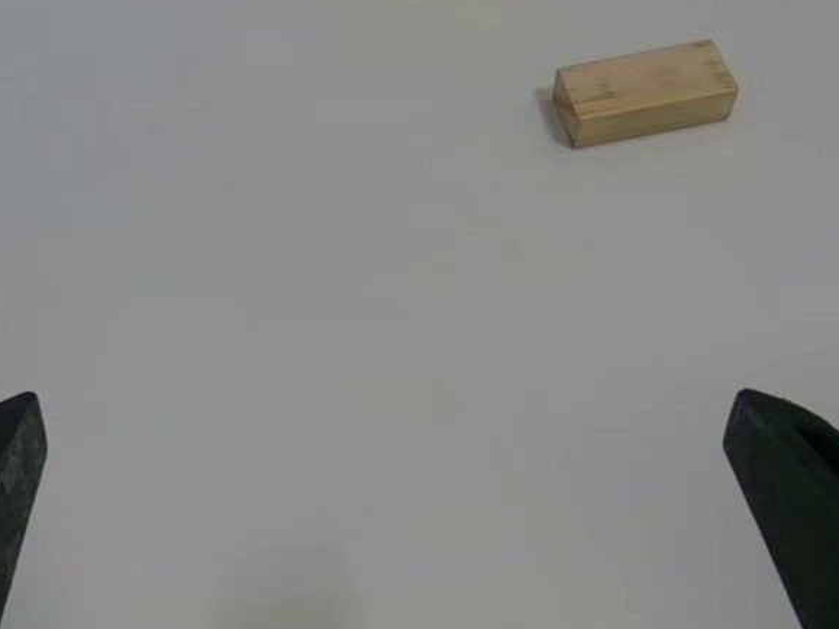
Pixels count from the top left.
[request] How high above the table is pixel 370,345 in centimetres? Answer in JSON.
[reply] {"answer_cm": 0.0}
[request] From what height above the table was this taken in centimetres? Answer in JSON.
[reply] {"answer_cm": 26.3}
